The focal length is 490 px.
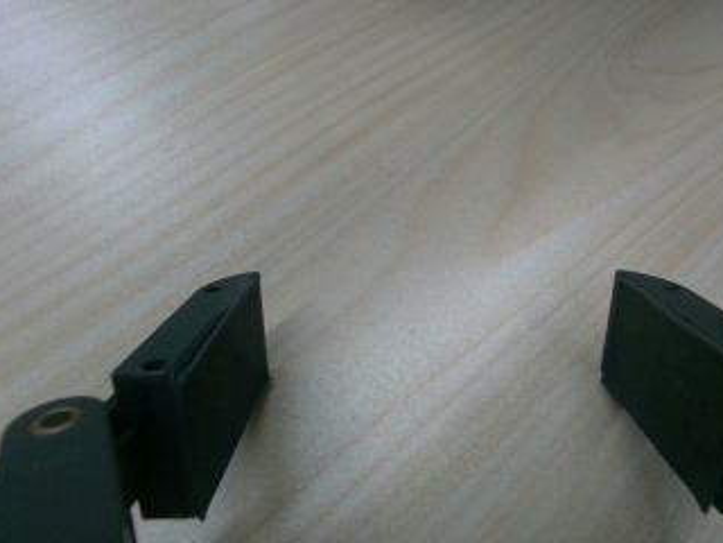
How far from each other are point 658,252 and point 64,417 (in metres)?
0.125

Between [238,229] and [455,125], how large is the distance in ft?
0.222

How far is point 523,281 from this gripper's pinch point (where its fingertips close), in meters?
0.021

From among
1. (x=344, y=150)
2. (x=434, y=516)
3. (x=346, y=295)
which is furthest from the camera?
(x=344, y=150)

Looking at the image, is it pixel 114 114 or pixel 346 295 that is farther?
pixel 114 114

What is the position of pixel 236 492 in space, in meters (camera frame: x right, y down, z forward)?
(-0.024, 0.042, 0.096)

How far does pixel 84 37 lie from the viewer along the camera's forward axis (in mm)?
167

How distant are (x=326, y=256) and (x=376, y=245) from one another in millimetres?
12

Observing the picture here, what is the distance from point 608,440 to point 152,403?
0.278ft

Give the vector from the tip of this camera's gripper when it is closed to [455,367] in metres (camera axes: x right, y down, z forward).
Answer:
(0.002, 0.013, -0.007)

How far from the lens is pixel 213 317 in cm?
7.5

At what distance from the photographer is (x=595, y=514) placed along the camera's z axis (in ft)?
0.294

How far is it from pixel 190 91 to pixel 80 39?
0.048 metres

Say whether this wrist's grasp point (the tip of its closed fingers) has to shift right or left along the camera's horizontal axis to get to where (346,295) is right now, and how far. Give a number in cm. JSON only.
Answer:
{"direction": "left", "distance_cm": 2.2}

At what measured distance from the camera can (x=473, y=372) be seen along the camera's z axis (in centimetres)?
10.4

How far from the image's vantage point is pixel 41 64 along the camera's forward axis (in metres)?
0.161

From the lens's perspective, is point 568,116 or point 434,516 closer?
point 434,516

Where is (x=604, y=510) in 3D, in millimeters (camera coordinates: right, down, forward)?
(46, 46, 90)

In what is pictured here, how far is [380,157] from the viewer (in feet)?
0.445

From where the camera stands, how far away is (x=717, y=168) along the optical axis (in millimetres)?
128

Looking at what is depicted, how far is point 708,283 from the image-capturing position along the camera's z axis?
112 mm

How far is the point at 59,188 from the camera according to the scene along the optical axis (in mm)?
135

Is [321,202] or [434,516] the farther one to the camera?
[321,202]

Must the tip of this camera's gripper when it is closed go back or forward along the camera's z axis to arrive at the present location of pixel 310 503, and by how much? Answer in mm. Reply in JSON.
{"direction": "back", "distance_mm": 18}

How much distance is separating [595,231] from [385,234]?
53 millimetres

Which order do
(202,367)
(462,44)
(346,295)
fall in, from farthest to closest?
(462,44), (346,295), (202,367)

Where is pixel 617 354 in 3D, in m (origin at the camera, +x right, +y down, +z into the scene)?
(0.046, 0.015, 0.085)
